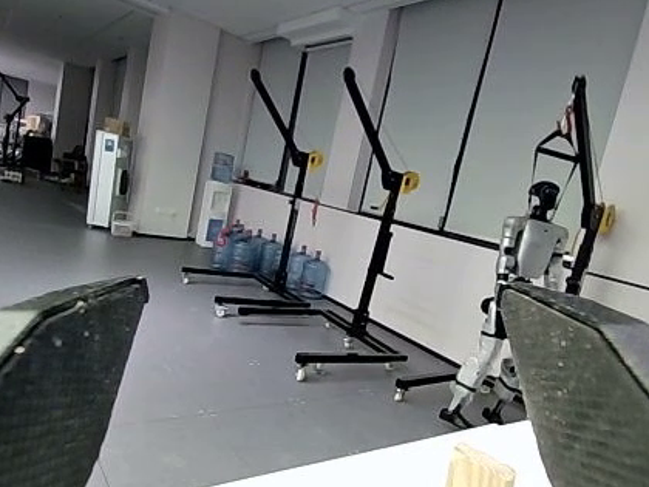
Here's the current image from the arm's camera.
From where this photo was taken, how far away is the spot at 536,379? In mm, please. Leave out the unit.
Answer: 83
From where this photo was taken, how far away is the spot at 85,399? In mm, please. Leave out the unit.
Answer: 77
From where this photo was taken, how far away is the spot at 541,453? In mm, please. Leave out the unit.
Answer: 82
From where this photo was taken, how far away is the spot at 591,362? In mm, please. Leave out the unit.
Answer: 67
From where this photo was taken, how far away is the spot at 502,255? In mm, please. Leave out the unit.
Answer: 1965
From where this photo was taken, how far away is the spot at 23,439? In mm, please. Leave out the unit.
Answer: 62
